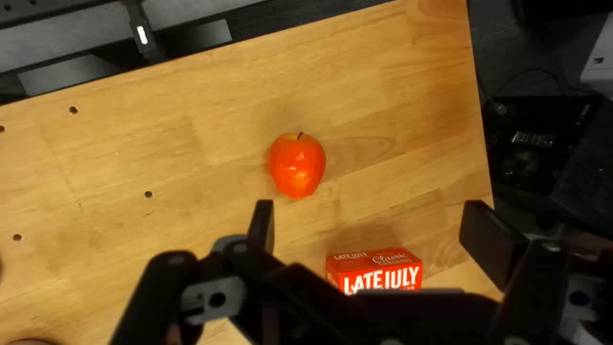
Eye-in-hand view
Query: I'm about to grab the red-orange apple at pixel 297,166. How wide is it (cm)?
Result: 8.0
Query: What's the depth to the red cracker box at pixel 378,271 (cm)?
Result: 50.8
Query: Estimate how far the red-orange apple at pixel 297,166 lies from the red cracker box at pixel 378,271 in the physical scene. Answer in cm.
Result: 20.3
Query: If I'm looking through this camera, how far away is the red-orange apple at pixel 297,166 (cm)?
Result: 43.4
